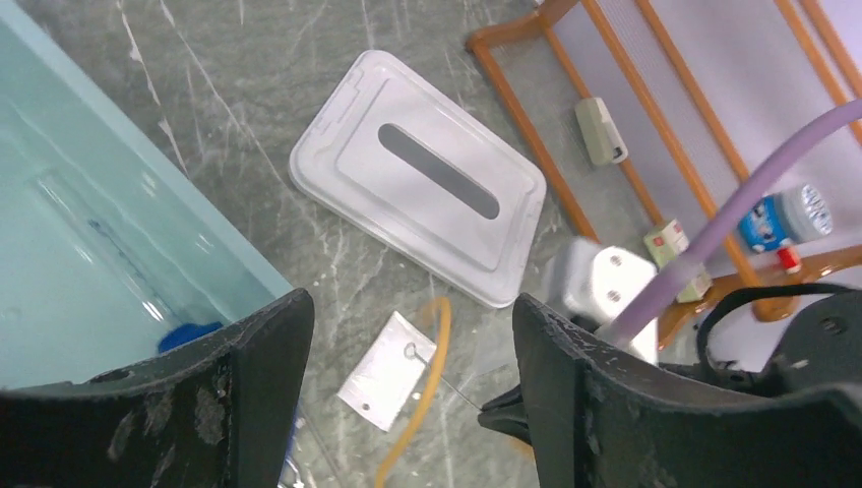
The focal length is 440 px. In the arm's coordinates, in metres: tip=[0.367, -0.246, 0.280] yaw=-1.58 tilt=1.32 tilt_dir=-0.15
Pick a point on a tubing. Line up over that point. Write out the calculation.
Tubing: at (654, 299)
Where the gripper would land: (268, 374)
Gap right in the picture ≈ 0.091 m
Gap up in the picture ≈ 0.006 m
Picture right, in the arm's axes = (cos(yaw), sin(yaw)) = (cos(-1.58), sin(-1.58)) = (-0.009, -1.000)
Picture up, in the arm's axes = (-sin(yaw), cos(yaw)) = (1.000, -0.009)
Move = gap right × picture right + gap up × picture up = 0.091 × (-0.009, -1.000) + 0.006 × (1.000, -0.009) = (0.005, -0.091) m
Goal = tip + move = (0.367, -0.246) + (0.005, -0.091) = (0.372, -0.337) m
Length of the move = √(0.005² + (-0.091)²) = 0.091 m
Lined up before moving (within 0.02 m)? 0.091 ≥ 0.02, so no
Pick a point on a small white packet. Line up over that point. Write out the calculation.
Small white packet: at (378, 386)
Where the gripper would land: (268, 374)
Gap right in the picture ≈ 0.099 m
Gap up in the picture ≈ -0.005 m
Picture right, in the arm's axes = (cos(yaw), sin(yaw)) = (cos(-1.58), sin(-1.58)) = (-0.009, -1.000)
Picture up, in the arm's axes = (-sin(yaw), cos(yaw)) = (1.000, -0.009)
Move = gap right × picture right + gap up × picture up = 0.099 × (-0.009, -1.000) + (-0.005) × (1.000, -0.009) = (-0.006, -0.099) m
Goal = tip + move = (0.367, -0.246) + (-0.006, -0.099) = (0.361, -0.345) m
Length of the move = √((-0.006)² + (-0.099)²) = 0.099 m
Lined up before moving (within 0.02 m)? 0.099 ≥ 0.02, so no
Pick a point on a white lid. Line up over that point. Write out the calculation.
White lid: at (444, 198)
Where the gripper would land: (268, 374)
Gap right in the picture ≈ 0.158 m
Gap up in the picture ≈ 0.198 m
Picture right, in the arm's axes = (cos(yaw), sin(yaw)) = (cos(-1.58), sin(-1.58)) = (-0.009, -1.000)
Picture up, in the arm's axes = (-sin(yaw), cos(yaw)) = (1.000, -0.009)
Move = gap right × picture right + gap up × picture up = 0.158 × (-0.009, -1.000) + 0.198 × (1.000, -0.009) = (0.197, -0.160) m
Goal = tip + move = (0.367, -0.246) + (0.197, -0.160) = (0.564, -0.406) m
Length of the move = √(0.197² + (-0.160)²) = 0.254 m
Lined up before moving (within 0.02 m)? 0.254 ≥ 0.02, so no
